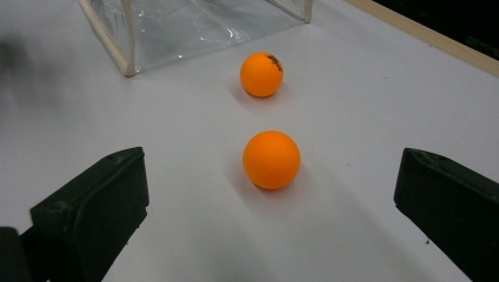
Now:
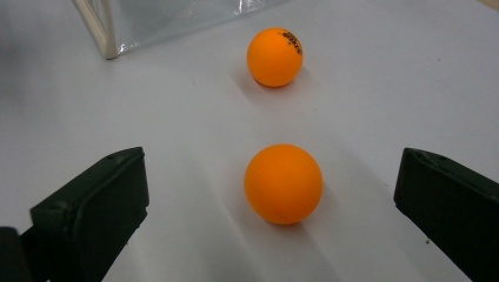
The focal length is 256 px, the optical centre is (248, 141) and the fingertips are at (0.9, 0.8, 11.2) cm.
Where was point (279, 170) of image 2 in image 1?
[269, 146]
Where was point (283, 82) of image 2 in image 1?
[268, 93]
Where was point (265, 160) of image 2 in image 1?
[258, 141]
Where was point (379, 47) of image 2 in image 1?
[341, 68]
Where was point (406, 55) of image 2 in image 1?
[362, 74]
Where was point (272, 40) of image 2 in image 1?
[259, 61]
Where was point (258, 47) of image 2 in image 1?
[248, 66]
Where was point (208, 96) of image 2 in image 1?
[210, 104]
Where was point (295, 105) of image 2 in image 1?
[279, 110]
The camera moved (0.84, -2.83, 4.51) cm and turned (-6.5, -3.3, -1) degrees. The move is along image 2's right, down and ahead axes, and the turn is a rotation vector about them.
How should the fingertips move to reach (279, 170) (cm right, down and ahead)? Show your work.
Match in image 1: (269, 146)
Lens distortion: small
With the camera's turn undone = (269, 146) rotated by (6.5, 3.3, 1) degrees = (284, 117)
Shift in y = 117 - 170 = -53 px
Pixels from centre = 117 - 141 = -24 px
Depth = (focal length · move down - pixels from centre · move ahead) / shift = (256 · (-2.83) - (-24) · 4.51) / (-53) = (-724.48 - (-108.24)) / (-53) = -616.24 / (-53) = 11.6 cm
Right of the camera = (x - centre x) · depth / focal length = (279 - 248) · 11.6 / 256 = 1.4 cm
Down from the camera = (y - centre y) · depth / focal length = (170 - 141) · 11.6 / 256 = 1.3 cm
From the fingertips = (right, down, depth) - fingertips = (1.4, 1.3, 11.6) - (0.9, 0.8, 11.2) = (0.5, 0.5, 0.4) cm
Between the fingers? yes
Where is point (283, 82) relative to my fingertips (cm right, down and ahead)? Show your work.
Match in image 1: (268, 93)
Lens distortion: small
With the camera's turn undone = (268, 93) rotated by (6.5, 3.3, 1) degrees = (285, 62)
Shift in y = 62 - 82 = -20 px
Pixels from centre = 62 - 141 = -79 px
Depth = (focal length · move down - pixels from centre · move ahead) / shift = (256 · (-2.83) - (-79) · 4.51) / (-20) = (-724.48 - (-356.29)) / (-20) = -368.19 / (-20) = 18.4 cm
Right of the camera = (x - centre x) · depth / focal length = (283 - 248) · 18.4 / 256 = 2.5 cm
Down from the camera = (y - centre y) · depth / focal length = (82 - 141) · 18.4 / 256 = -4.2 cm
From the fingertips = (right, down, depth) - fingertips = (2.5, -4.2, 18.4) - (0.9, 0.8, 11.2) = (1.6, -5.0, 7.2) cm
Between the fingers? no
